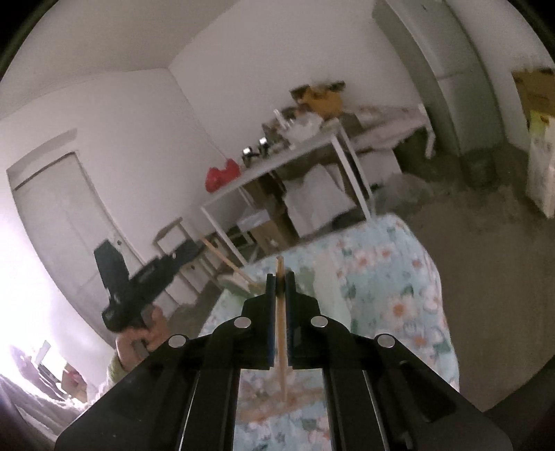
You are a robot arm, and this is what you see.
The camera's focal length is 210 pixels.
Operator: Give the depth of point <413, 249> relative to the camera. Use cm. Return JSON.
Robot: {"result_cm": 39.8}
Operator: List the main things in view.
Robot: Patterned cloth, thin wooden sticks, white-topped table with clutter, black gripper parts
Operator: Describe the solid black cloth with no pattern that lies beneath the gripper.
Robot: The cloth is not solid black; it is pale with a floral pattern.
Operator: Tell me how far into the scene the floral tablecloth located at <392, 278> sits, measured from the camera. Use cm. Return JSON.
Robot: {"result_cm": 36.1}
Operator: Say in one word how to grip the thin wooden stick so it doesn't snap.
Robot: Gently
